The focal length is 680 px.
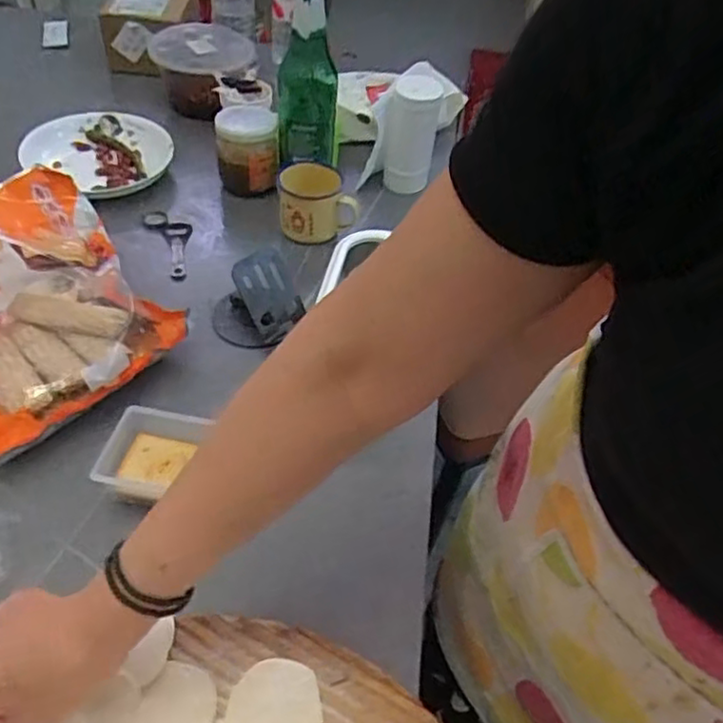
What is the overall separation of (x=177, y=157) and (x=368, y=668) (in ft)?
2.134

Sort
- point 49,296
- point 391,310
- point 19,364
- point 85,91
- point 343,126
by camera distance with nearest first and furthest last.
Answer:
point 391,310 < point 19,364 < point 49,296 < point 343,126 < point 85,91

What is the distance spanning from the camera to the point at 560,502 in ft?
1.363

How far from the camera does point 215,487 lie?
35.3 centimetres

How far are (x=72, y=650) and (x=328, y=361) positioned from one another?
20.6 centimetres

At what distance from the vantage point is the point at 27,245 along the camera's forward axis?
63.4 centimetres

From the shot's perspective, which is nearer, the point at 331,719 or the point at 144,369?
the point at 331,719

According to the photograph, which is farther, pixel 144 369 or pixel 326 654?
pixel 144 369

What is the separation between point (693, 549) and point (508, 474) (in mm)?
181

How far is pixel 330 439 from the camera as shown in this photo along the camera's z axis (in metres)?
0.361

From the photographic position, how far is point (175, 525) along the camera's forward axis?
35.6 centimetres

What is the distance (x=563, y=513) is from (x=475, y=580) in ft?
0.647

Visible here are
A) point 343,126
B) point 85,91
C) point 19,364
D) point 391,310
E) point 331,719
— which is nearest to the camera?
point 391,310

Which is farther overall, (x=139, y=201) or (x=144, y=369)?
(x=139, y=201)

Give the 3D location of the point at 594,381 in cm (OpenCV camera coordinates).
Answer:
(13.7, 1.2, 40.0)

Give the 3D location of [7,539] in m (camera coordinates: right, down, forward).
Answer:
(-0.270, 0.136, 0.516)

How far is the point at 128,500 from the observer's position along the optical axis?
1.776 feet

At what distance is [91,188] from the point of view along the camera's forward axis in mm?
796

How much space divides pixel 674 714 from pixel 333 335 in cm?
28.8

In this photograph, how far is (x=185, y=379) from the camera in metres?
0.637

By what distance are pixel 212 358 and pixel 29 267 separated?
18.3 centimetres

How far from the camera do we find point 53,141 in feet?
2.831

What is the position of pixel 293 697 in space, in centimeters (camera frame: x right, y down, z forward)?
(-4.4, 21.9, 44.0)
